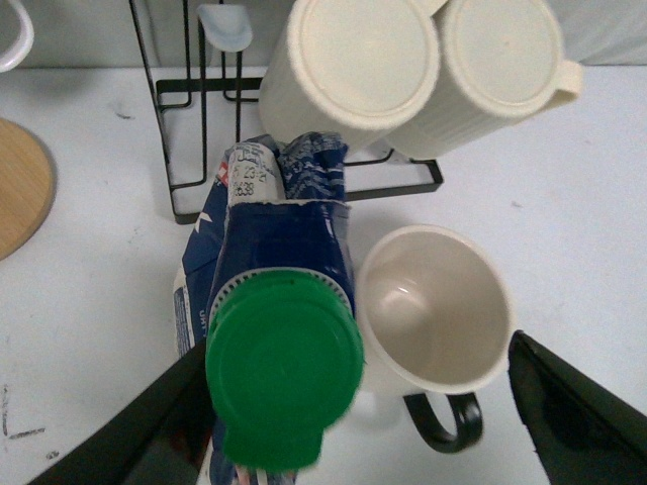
Prompt: If the image were wrongly displayed as its mirror image, which way would one look from the green cap at column 283, row 379 to find the cup at column 435, row 308, left or right?
Response: Left.

Prompt: Facing the lens head-on, would the cup at column 435, row 308 be off to your right or left?
Response: Left.

